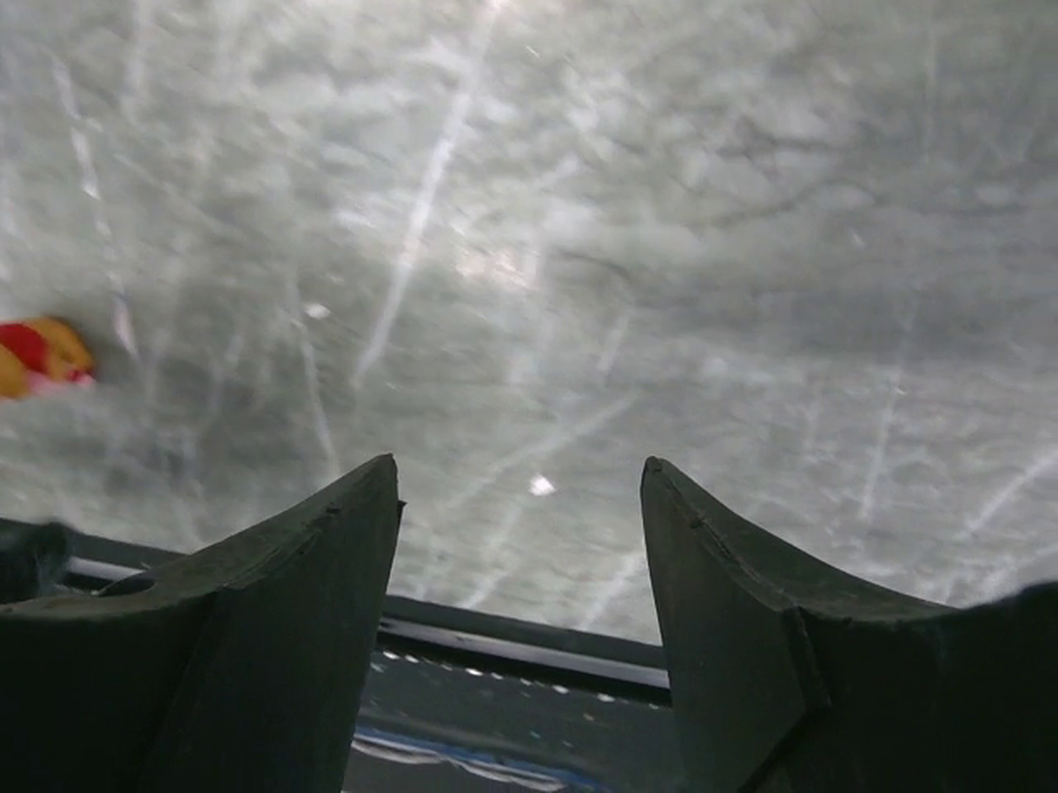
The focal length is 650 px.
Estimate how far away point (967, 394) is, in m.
0.205
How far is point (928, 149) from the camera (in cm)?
17.8
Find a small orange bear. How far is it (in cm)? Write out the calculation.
Location: (45, 356)
Edges: (47, 318), (47, 390)
Size in pixels = 390 − 318 = 72 px
Physical size ≈ 2.9 cm
Distance = focal length × physical size / size in pixels = 650 × 2.9 / 72 = 26.2 cm
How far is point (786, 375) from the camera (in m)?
0.214
